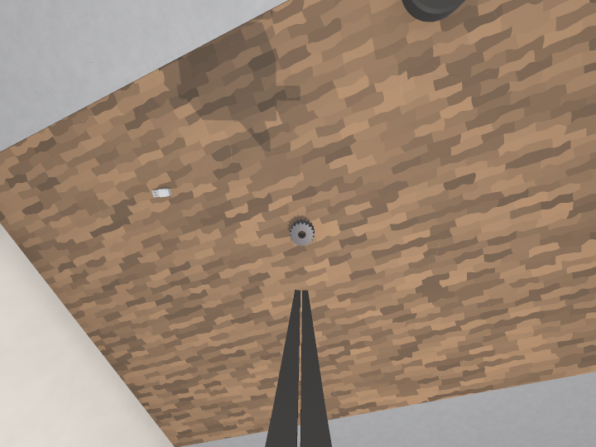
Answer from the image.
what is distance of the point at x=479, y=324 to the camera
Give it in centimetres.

The depth is 41.1 centimetres.

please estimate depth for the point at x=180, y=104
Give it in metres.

0.332 metres.

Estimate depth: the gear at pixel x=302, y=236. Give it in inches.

About 14.5 inches from the camera.

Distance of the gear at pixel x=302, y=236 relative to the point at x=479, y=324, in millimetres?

Somewhere around 383 millimetres.

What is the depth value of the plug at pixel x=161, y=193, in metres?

It's about 0.367 metres away.

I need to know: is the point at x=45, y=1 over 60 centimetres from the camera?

yes

